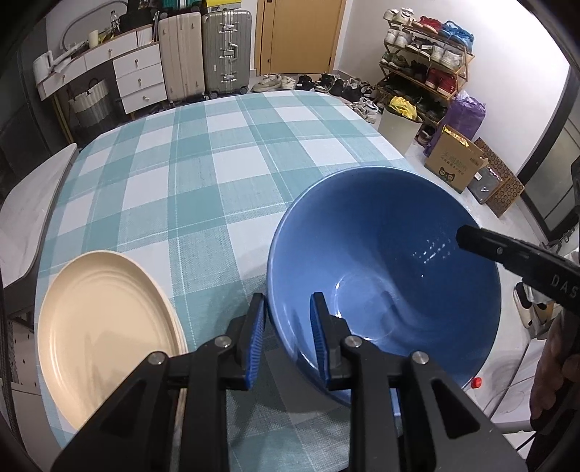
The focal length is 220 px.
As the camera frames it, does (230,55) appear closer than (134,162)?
No

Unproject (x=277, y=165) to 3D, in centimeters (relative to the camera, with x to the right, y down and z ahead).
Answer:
(-1.6, -11.2, 31.9)

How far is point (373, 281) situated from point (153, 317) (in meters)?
0.195

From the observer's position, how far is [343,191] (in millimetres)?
155

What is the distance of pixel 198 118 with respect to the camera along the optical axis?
392 mm

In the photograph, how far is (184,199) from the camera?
0.885ft

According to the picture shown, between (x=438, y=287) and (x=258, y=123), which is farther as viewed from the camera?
(x=258, y=123)

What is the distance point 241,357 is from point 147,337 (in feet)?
0.499

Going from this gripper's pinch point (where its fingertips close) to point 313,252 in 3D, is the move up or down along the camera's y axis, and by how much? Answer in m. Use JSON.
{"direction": "up", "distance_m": 0.027}

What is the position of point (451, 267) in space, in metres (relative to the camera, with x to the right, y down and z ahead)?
(0.132, 0.021, 0.142)

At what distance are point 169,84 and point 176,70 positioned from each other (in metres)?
0.116

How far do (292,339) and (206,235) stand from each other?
0.183m

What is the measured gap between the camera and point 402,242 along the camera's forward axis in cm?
16.9

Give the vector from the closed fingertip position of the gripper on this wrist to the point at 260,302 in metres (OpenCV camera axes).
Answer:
(-0.013, -0.004, -0.023)

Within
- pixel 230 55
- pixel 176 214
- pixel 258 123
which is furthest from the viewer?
pixel 230 55

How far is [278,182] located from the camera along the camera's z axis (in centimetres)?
29.9

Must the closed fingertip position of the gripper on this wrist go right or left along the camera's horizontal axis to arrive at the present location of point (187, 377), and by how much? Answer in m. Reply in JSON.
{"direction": "left", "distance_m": 0.034}

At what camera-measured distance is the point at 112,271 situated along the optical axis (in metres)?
0.171

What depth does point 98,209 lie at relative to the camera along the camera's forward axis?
248 millimetres

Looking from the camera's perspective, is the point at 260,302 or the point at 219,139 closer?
the point at 260,302

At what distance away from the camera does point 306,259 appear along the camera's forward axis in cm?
14.8

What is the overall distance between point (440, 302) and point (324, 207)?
0.122 meters

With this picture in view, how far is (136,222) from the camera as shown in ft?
0.797

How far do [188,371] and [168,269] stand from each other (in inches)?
7.10

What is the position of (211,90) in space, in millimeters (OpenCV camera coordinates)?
(-581, -1133, 1331)

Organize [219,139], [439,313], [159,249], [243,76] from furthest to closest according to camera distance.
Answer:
[243,76], [219,139], [159,249], [439,313]

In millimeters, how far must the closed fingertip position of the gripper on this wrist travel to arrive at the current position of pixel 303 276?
21
